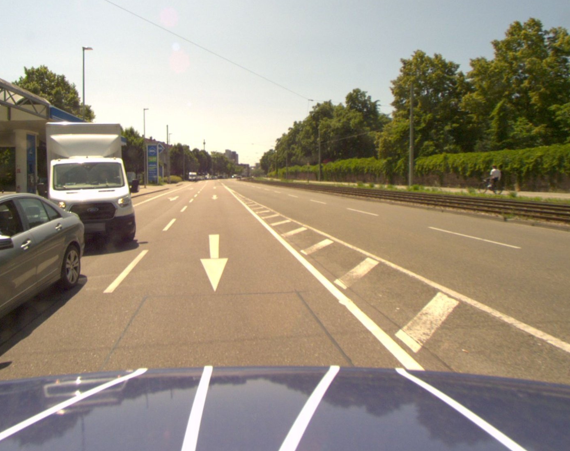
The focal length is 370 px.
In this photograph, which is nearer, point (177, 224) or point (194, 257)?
point (194, 257)

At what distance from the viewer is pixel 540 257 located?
8.52 meters

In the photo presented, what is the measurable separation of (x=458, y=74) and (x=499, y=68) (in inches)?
254

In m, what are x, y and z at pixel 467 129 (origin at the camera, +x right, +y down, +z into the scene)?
(17.69, -9.85, 41.30)

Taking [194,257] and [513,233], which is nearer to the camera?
[194,257]

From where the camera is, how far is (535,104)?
3713 centimetres

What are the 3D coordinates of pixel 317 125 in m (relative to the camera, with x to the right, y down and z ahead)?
(6.22, -21.40, 80.62)

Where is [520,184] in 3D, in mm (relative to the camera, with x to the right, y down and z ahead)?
(15623, -3054, 29582)

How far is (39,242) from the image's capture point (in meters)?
4.17

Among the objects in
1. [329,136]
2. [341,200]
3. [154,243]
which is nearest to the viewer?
[154,243]

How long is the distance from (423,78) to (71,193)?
44.2m

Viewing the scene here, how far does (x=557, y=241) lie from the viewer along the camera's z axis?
10571mm

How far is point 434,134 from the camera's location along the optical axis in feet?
138

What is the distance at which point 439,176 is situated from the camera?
3800 centimetres

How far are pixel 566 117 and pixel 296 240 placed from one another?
2560 cm

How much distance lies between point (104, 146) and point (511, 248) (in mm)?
10200

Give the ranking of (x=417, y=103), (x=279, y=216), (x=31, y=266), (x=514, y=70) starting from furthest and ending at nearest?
1. (x=417, y=103)
2. (x=514, y=70)
3. (x=279, y=216)
4. (x=31, y=266)

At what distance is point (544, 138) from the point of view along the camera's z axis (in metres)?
38.4

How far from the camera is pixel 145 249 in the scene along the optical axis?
8.43 meters

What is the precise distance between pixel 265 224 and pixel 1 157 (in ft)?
172

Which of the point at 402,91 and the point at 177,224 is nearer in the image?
the point at 177,224

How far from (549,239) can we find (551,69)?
3224 cm

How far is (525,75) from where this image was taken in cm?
4013
